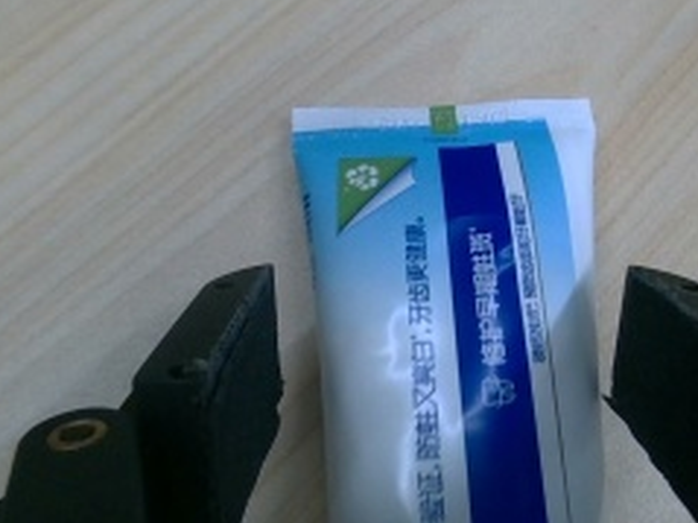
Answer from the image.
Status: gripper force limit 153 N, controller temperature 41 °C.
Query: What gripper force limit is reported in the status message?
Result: 153 N
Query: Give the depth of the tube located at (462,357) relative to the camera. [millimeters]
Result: 102 millimeters
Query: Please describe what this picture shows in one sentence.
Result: A blue and white tube printed with Chinese text lies on a light wood-grain surface between the two black fingers of a gripper.
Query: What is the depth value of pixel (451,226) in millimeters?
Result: 109 millimeters
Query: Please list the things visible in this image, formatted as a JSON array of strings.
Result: ["tube with Chinese text", "black gripper fingers", "light wood-grain surface"]
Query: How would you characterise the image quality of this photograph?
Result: Slightly blurry and grainy.
